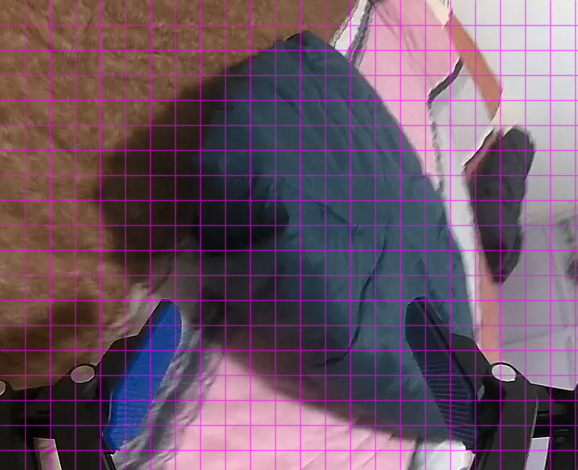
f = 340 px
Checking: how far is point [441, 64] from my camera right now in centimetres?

103.8cm

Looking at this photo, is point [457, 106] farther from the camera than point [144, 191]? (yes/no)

yes

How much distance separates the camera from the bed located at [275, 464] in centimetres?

20.4cm

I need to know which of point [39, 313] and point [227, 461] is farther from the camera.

point [227, 461]

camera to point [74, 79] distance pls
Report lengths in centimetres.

15.5cm

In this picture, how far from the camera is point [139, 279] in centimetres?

16.8cm

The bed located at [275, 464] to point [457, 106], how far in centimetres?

129.4cm

